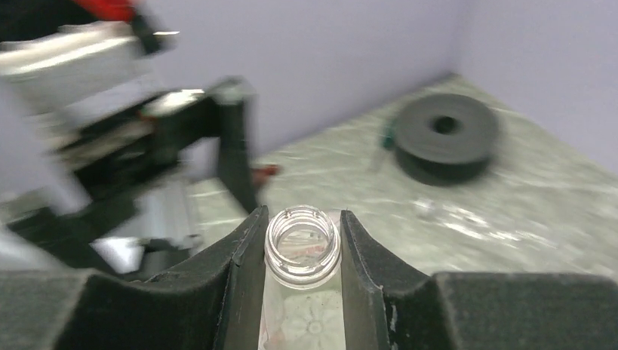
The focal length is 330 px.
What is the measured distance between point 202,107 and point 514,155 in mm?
614

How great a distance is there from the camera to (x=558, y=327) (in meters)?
0.029

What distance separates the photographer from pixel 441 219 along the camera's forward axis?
548 mm

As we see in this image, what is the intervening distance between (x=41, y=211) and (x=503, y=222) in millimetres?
579

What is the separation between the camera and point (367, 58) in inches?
27.77

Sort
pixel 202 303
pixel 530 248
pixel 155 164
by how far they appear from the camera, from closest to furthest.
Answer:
1. pixel 202 303
2. pixel 155 164
3. pixel 530 248

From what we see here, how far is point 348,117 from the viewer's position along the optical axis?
2.551ft

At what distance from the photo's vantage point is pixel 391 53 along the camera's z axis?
2.368 ft

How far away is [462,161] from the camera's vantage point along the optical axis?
53.8 centimetres

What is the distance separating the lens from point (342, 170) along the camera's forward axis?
66.0cm

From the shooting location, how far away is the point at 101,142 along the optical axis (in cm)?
17.1

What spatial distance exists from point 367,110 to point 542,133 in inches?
14.46

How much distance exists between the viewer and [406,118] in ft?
2.068

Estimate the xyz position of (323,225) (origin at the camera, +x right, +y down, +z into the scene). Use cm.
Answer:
(0.7, 2.4, 15.8)

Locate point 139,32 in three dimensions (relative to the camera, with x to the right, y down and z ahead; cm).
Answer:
(-6.6, -5.5, 12.8)

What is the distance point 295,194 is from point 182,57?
1.028 ft

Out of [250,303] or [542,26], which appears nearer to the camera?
[250,303]

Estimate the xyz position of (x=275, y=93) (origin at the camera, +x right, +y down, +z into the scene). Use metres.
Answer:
(-0.067, -0.166, 0.674)

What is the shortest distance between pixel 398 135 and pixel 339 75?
0.199 metres

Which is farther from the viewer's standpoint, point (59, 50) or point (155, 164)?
point (155, 164)

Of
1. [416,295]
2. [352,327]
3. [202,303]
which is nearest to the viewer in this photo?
[416,295]

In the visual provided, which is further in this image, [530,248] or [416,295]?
[530,248]

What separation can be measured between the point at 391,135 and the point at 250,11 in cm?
35.6
